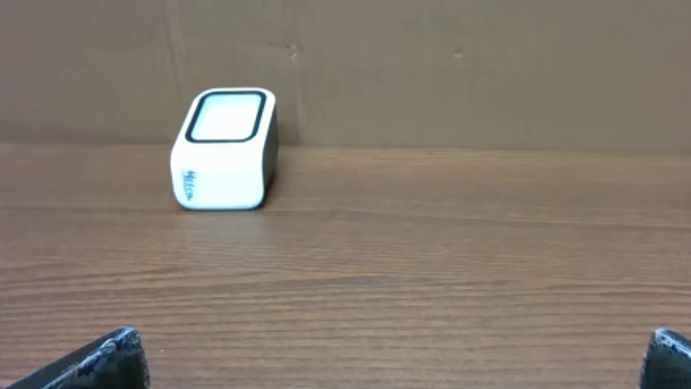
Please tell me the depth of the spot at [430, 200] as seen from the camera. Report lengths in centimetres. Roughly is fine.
51 centimetres.
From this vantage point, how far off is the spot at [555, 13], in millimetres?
529 millimetres.
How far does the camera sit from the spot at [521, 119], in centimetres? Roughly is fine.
59 centimetres.
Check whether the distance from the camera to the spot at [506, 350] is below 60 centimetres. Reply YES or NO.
YES.
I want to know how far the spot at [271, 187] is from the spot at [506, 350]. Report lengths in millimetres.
311 millimetres.
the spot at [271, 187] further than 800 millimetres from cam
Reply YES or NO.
NO.
